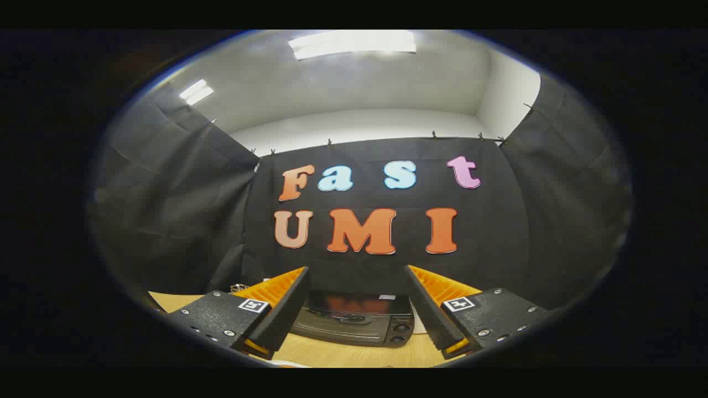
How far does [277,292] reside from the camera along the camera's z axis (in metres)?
0.092

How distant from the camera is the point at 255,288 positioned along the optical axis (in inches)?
3.65

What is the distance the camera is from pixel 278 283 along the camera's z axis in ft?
0.345

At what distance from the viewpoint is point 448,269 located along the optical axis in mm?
773

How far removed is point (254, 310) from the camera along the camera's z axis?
60 millimetres

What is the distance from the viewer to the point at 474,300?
64 mm

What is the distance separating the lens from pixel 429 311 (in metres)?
0.077

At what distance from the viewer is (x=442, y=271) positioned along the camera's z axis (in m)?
0.776

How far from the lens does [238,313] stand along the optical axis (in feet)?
0.176
